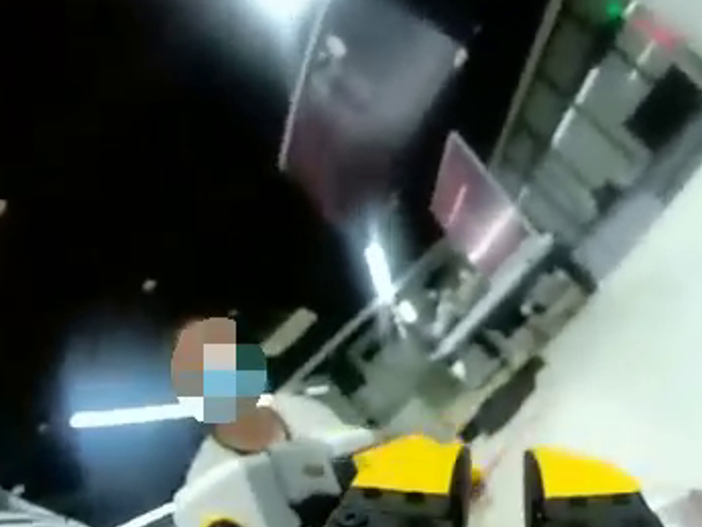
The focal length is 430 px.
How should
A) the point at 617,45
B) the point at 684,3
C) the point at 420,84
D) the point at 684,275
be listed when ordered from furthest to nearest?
1. the point at 617,45
2. the point at 684,3
3. the point at 420,84
4. the point at 684,275

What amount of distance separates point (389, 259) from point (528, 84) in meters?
2.490

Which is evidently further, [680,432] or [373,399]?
[373,399]

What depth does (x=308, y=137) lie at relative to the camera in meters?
1.019

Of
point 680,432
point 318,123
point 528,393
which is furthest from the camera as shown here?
point 318,123

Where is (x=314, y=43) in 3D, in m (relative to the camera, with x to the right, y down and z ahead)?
(-0.104, -0.459, 0.842)

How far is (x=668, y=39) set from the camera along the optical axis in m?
1.909

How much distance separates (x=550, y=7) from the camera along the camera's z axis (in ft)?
9.890

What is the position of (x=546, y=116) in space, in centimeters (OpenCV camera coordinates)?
(198.0, -156.1, 400.4)

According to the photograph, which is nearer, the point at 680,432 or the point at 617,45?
the point at 680,432

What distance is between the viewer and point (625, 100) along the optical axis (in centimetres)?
306.8

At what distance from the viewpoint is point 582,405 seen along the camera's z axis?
1.060 feet

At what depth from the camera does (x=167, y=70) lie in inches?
80.12

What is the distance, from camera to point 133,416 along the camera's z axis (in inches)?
117.70

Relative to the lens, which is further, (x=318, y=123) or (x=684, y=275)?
(x=318, y=123)

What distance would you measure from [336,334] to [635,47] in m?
4.125

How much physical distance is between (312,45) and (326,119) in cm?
16.9

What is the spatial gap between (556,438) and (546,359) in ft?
1.038

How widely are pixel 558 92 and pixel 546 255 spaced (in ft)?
12.701

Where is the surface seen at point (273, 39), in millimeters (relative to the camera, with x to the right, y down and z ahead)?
(-537, -1284, 2302)

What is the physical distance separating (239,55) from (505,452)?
2.459 m

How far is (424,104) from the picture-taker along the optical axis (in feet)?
2.348

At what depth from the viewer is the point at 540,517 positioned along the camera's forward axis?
0.226ft
